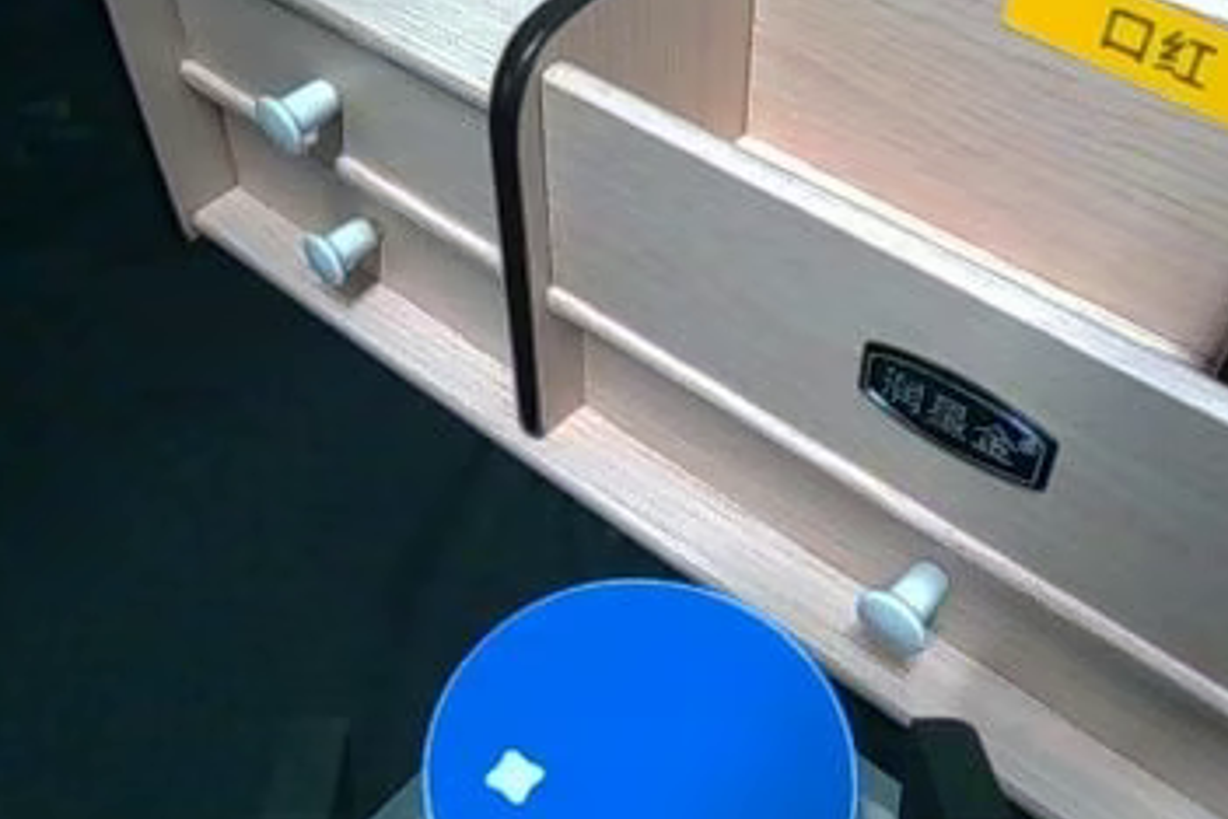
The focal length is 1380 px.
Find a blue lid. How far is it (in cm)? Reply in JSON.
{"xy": [638, 778], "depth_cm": 16.8}
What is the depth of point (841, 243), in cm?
18.7
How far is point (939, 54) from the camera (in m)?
0.228
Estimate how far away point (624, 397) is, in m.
0.260
